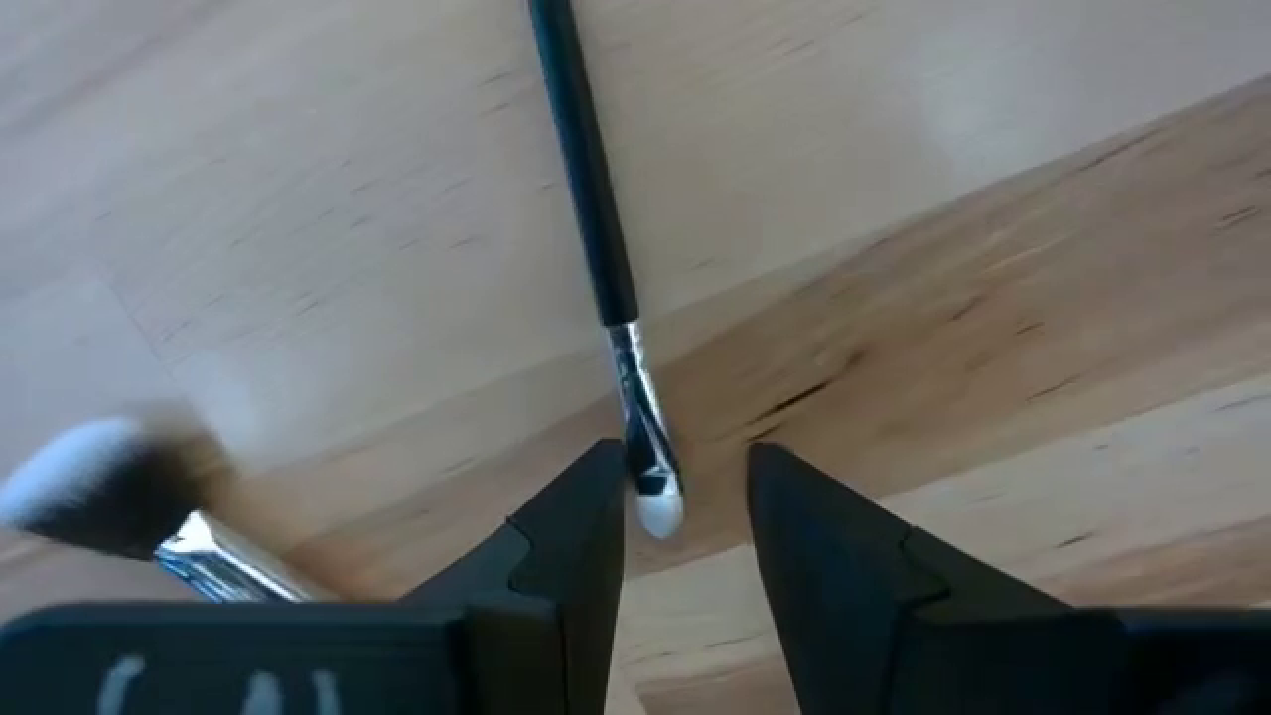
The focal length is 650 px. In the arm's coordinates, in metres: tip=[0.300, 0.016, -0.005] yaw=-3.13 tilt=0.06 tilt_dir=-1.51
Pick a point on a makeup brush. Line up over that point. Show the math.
Makeup brush: at (596, 239)
Going straight down, the gripper lands at: (700, 475)
Error right in the image: about -0.016 m
Error up in the image: about 0.040 m
Image right, in the arm's axes = (cos(yaw), sin(yaw)) = (cos(-3.13), sin(-3.13)) = (-1.000, -0.012)
Image up, in the arm's axes = (-sin(yaw), cos(yaw)) = (0.012, -1.000)
Move = error right * image right + error up * image up = -0.016 * (-1.000, -0.012) + 0.040 * (0.012, -1.000) = (0.016, -0.040) m
Target = tip + move = (0.300, 0.016) + (0.016, -0.040) = (0.316, -0.024) m
Distance to move = sqrt(0.016^2 + (-0.040)^2) = 0.043 m
Lined up before the move (within 0.02 m)? 0.043 >= 0.02, so no
